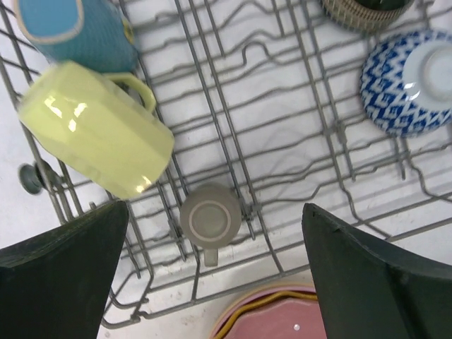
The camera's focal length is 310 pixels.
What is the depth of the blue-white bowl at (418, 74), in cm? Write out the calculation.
Physical size: about 10.1 cm
Edge pixels: (402, 33), (433, 129)
Apparent size = sqrt((433 - 402)^2 + (129 - 33)^2) = 101 px
Distance = focal length * physical size / apparent size = 310 * 10.1 / 101 = 31.0 cm
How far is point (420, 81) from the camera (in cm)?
28.6
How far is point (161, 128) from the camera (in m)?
0.281
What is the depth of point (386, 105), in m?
0.310
